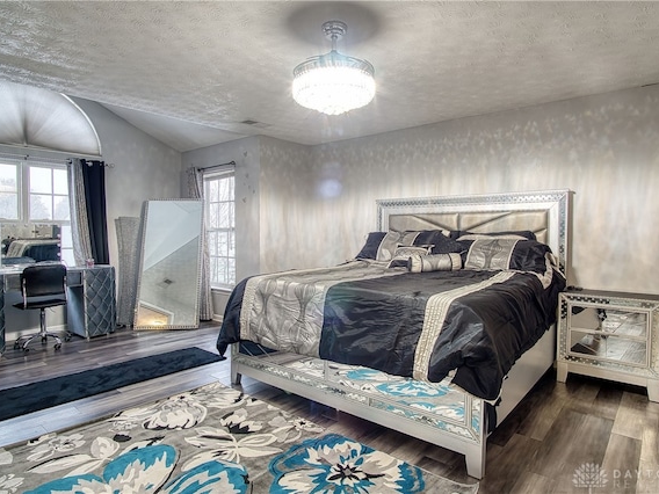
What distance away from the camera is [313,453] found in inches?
84.4

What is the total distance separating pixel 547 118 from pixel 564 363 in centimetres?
217

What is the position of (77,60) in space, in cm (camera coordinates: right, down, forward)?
(-173, -127, 274)

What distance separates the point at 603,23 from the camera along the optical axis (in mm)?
2230

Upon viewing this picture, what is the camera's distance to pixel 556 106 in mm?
3607

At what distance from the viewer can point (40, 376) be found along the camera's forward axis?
337 cm

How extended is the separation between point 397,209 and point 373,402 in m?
2.75

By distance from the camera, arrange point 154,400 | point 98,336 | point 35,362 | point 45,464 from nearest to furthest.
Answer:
point 45,464, point 154,400, point 35,362, point 98,336

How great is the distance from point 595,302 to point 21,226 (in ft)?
19.0

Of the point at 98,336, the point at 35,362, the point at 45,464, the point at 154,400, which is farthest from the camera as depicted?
the point at 98,336

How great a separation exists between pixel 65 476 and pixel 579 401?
10.5 ft

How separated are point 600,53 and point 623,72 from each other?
1.61ft

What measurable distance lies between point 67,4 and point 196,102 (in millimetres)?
1621

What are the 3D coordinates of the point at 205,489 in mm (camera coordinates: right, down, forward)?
(-569, 1120, 1840)

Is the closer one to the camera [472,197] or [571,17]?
[571,17]

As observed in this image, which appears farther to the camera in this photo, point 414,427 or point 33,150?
point 33,150

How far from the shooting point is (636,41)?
244cm

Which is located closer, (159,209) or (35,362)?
(35,362)

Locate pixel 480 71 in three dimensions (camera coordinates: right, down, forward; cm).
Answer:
(111, -129, 293)

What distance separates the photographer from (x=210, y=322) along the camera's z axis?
536 cm

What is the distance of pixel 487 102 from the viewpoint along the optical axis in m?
3.65

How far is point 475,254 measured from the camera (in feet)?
11.6

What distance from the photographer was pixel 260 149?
16.1 ft
